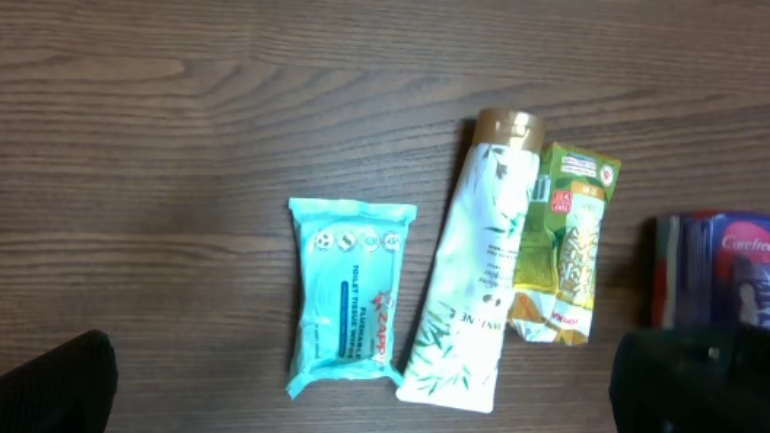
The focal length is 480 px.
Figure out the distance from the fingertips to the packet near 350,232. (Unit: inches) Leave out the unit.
8.7
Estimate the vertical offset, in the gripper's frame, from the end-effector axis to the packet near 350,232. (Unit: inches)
3.6 down
